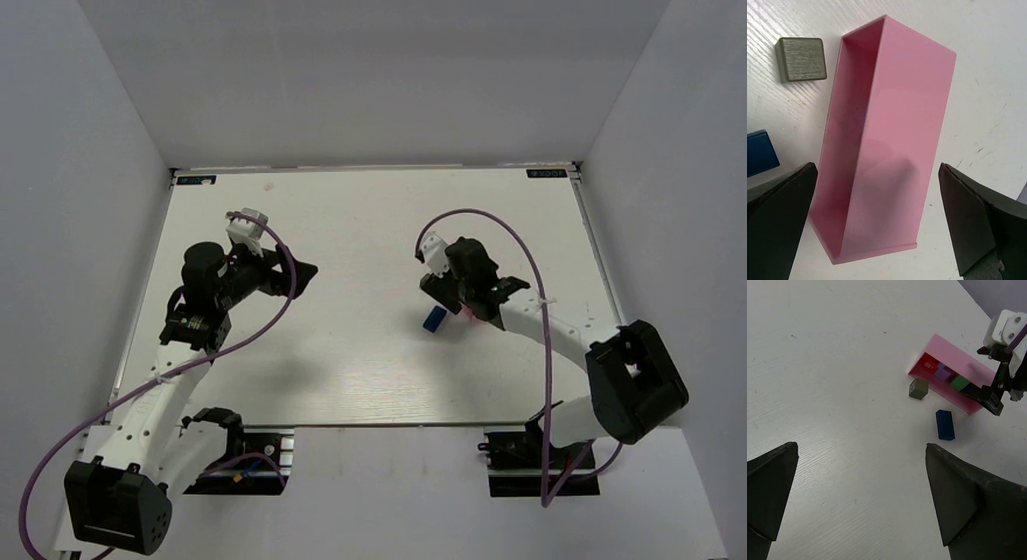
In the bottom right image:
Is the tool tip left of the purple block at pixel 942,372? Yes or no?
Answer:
Yes.
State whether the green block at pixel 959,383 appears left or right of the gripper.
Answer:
Right.
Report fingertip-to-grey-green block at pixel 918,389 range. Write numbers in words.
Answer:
Thirty-three centimetres.
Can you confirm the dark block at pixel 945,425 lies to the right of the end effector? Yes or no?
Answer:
Yes.
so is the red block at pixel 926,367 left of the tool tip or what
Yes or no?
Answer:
No.
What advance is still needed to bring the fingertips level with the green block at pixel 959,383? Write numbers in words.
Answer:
Twenty-nine centimetres.
